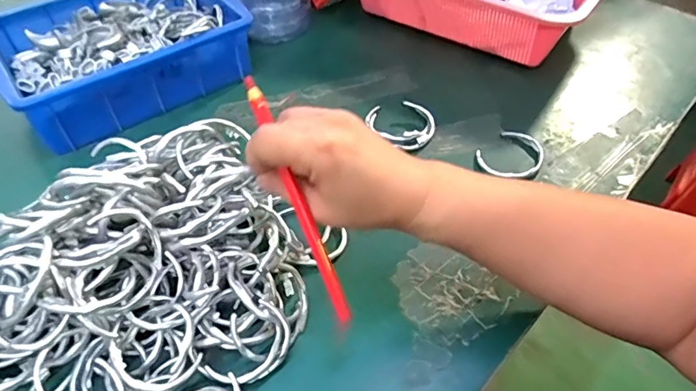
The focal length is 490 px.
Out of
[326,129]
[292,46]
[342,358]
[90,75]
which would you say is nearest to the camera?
[326,129]

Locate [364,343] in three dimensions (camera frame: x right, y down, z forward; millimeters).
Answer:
(12, 105, 347)

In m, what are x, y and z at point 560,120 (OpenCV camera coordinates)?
(0.217, -0.076, 0.495)

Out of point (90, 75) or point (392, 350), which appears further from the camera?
point (90, 75)

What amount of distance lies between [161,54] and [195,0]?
13.9 cm

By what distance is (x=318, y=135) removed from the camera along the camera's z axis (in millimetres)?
283

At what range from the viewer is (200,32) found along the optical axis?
486 millimetres

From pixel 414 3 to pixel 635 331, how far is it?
42.3cm

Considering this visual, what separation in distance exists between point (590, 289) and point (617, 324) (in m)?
0.027

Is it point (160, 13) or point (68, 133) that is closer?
point (68, 133)

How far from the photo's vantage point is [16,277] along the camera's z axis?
0.316 m

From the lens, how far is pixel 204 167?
38.7 centimetres

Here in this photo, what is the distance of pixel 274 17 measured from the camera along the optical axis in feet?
1.979

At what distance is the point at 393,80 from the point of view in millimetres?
543

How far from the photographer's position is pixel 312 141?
0.279 m

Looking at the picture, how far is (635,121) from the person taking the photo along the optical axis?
505 millimetres

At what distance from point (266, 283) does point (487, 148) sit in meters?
0.255

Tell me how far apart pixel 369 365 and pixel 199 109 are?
334 mm

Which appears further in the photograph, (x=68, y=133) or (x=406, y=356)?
(x=68, y=133)

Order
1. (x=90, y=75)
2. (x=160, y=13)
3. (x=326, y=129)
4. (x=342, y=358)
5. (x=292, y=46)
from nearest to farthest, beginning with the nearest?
(x=326, y=129)
(x=342, y=358)
(x=90, y=75)
(x=160, y=13)
(x=292, y=46)

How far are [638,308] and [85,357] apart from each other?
356mm

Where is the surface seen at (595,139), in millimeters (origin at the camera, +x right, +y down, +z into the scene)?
(245, -55, 481)

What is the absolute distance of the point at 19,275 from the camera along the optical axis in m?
0.318
